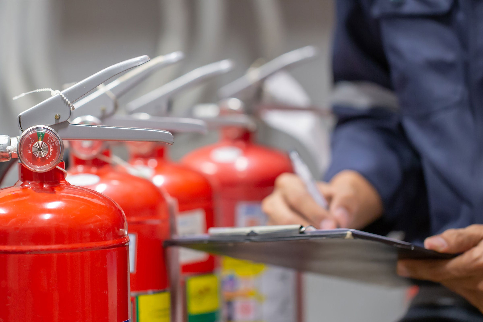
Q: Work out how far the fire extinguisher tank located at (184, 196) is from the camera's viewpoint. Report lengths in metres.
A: About 1.027 metres.
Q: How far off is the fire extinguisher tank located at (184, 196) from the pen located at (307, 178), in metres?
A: About 0.180 metres.
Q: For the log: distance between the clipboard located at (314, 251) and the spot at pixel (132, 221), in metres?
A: About 0.201 metres.
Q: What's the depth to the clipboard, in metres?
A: About 0.796 metres.
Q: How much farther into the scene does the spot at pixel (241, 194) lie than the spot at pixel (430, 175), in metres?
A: About 0.171 metres.
